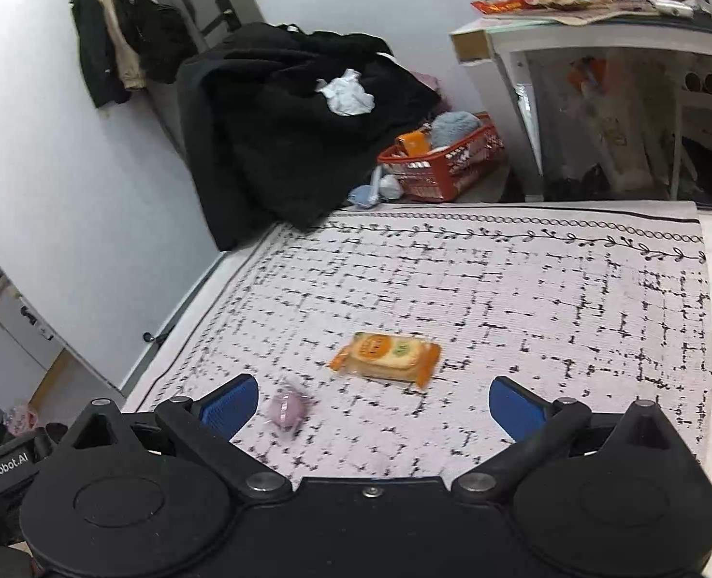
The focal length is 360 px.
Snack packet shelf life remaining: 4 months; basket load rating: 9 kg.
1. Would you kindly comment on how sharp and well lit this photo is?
The scene is brightly lit, though the image is somewhat soft and grainy, with washed-out pale areas.
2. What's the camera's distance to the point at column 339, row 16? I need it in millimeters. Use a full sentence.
The point at column 339, row 16 has a depth from the camera of 703 mm.
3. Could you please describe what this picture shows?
A black gripper with blue pads is open over a pale patterned cloth holding a packaged snack and a small pinkish-purple item, with dark clothing, a basket and a white table behind.
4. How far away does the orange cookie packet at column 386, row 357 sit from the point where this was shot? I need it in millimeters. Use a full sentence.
The orange cookie packet at column 386, row 357 lies at roughly 307 mm from the camera.
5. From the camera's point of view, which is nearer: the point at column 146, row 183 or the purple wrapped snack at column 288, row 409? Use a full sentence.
Of the point at column 146, row 183 and the purple wrapped snack at column 288, row 409, the shallower in depth is the purple wrapped snack at column 288, row 409.
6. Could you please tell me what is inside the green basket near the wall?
The basket is actually red, and it holds an orange item and a fuzzy grey-blue item, among other things.
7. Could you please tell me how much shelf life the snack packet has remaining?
4 months.
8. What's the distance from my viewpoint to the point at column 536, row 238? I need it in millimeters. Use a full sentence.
Relative to the camera, the point at column 536, row 238 sits at a depth of 343 mm.
